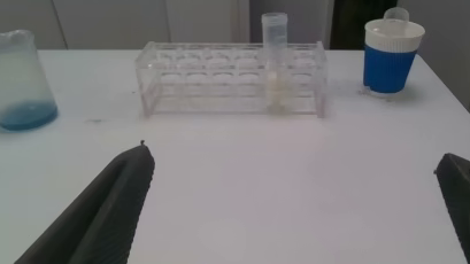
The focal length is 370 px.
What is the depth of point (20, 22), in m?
1.324
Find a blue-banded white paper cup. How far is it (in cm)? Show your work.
Position in the image: (395, 35)
Opposite edges: (371, 90), (402, 10)
Size in pixels = √((402 − 371)² + (90 − 10)²) = 86 px
Actual size ≈ 11.3 cm
Distance = focal length × actual size / size in pixels = 370 × 11.3 / 86 = 48.6 cm
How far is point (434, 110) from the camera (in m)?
0.503
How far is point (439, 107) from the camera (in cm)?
50.8
